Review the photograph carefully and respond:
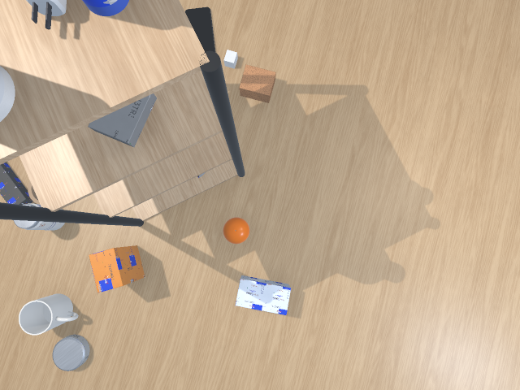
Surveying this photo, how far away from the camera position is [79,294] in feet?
3.293

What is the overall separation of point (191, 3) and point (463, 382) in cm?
131.0

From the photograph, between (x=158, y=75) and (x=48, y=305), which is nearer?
(x=158, y=75)

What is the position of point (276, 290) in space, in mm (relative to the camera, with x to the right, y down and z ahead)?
(42, 242, 934)

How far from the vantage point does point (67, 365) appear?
951 millimetres

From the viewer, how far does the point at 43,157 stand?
576 mm

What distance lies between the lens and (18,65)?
0.358 m

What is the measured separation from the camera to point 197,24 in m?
1.076

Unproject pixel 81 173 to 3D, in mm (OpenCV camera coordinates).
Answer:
(-278, -34, 574)

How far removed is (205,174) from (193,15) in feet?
1.548

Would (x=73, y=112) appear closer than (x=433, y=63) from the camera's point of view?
Yes

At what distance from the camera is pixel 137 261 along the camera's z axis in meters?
0.985

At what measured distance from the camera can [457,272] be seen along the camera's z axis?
1015 mm

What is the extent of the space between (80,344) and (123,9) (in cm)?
88.9

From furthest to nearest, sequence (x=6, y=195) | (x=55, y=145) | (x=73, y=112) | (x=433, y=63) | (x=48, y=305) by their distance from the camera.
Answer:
1. (x=433, y=63)
2. (x=6, y=195)
3. (x=48, y=305)
4. (x=55, y=145)
5. (x=73, y=112)

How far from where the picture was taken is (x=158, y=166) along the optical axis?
803 millimetres

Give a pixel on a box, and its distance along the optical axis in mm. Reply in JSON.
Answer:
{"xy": [257, 84], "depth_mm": 1004}

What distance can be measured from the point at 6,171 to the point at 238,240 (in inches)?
25.94
